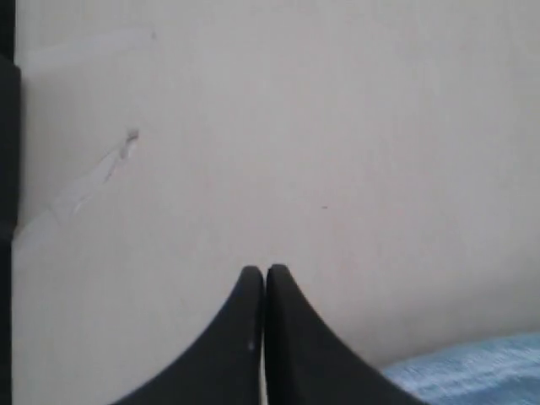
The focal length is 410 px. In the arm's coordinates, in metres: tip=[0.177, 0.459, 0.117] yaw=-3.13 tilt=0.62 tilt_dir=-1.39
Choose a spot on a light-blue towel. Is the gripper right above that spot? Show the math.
Light-blue towel: at (495, 371)
Going straight down, the gripper lands at: (287, 294)
Offset right in the picture ≈ 0.105 m
Offset up in the picture ≈ -0.036 m
Picture right, in the arm's axes = (cos(yaw), sin(yaw)) = (cos(-3.13), sin(-3.13)) = (-1.000, -0.012)
Picture up, in the arm's axes = (-sin(yaw), cos(yaw)) = (0.012, -1.000)
Move = offset right × picture right + offset up × picture up = 0.105 × (-1.000, -0.012) + (-0.036) × (0.012, -1.000) = (-0.105, 0.035) m
New position = tip + move = (0.177, 0.459) + (-0.105, 0.035) = (0.072, 0.494) m
Distance to move = √((-0.105)² + 0.035²) = 0.111 m
Lined up (within 0.02 m)? 0.111 ≥ 0.02, so no
